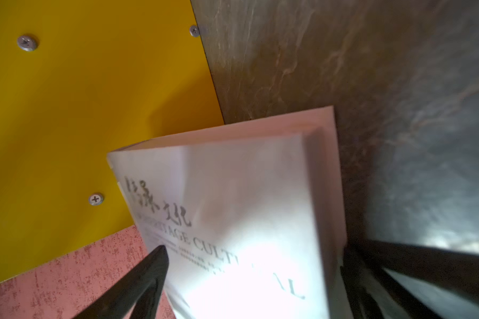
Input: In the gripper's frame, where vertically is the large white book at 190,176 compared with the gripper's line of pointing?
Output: 3.6 centimeters up
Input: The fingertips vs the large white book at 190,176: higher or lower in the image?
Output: Lower
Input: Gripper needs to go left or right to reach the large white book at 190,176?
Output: Left
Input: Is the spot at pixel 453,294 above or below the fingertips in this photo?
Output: Below
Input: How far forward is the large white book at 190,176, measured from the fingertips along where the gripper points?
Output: 1.7 centimeters
